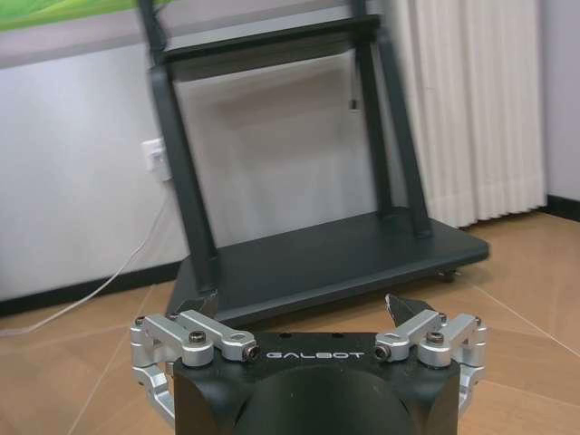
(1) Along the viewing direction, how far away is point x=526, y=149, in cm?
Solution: 99 cm
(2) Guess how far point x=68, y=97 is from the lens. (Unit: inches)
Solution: 38 in
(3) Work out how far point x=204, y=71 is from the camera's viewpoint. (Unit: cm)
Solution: 85 cm
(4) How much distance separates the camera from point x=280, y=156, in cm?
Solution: 107 cm
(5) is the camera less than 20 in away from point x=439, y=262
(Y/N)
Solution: N
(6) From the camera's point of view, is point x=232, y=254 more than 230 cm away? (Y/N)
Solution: N
